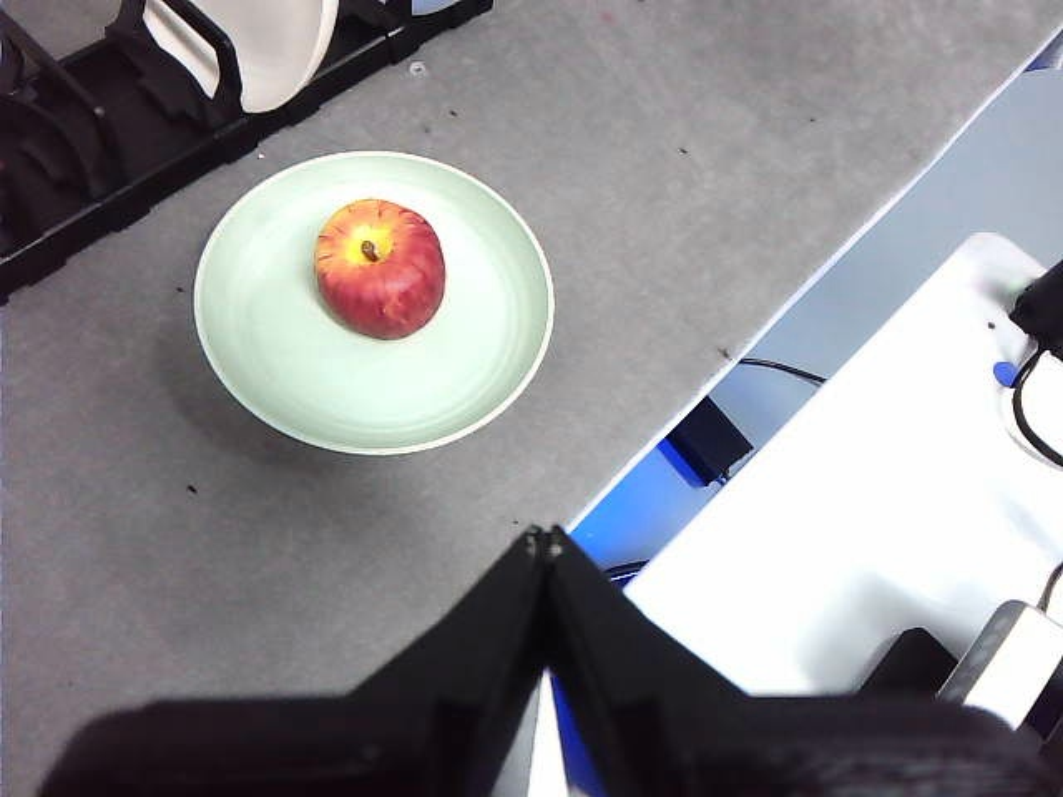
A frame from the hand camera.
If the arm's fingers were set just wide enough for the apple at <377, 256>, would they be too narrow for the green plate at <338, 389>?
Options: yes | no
yes
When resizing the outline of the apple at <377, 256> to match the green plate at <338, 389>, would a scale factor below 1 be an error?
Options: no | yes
yes
